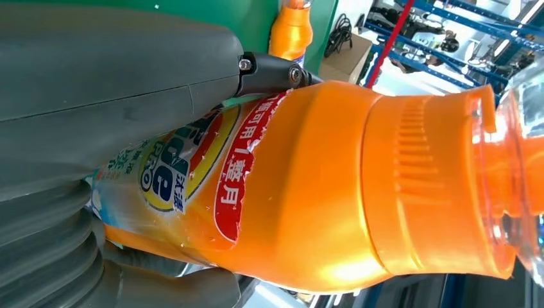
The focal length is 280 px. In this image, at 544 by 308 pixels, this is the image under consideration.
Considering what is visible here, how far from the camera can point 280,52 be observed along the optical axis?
514mm
